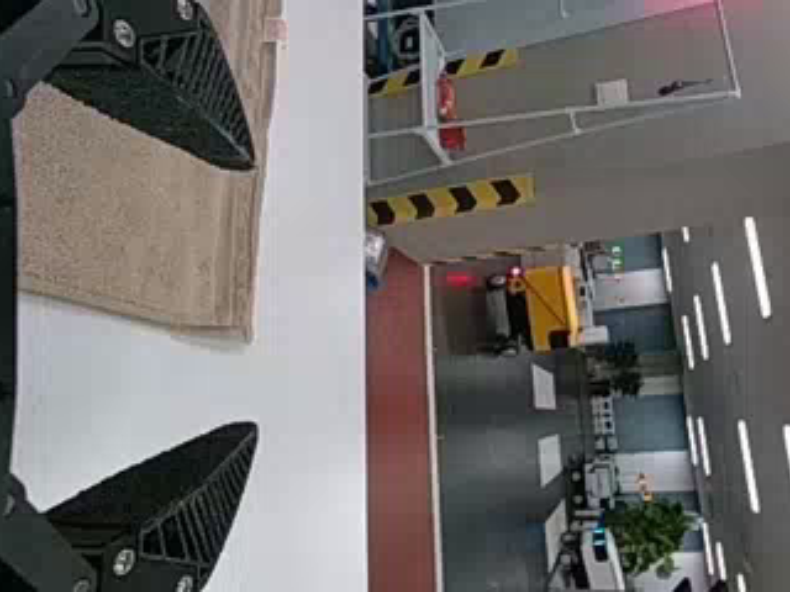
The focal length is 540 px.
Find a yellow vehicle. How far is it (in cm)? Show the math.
Location: (532, 294)
Opposite edges: (528, 271), (538, 352)
Size in pixels = sqrt((538 - 528)^2 + (352 - 271)^2) = 82 px
Physical size: about 72.6 cm
Depth = focal length * physical size / size in pixels = 540 * 72.6 / 82 = 478.1 cm
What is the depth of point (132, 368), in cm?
30.6
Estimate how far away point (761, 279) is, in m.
5.864
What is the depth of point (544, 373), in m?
7.438
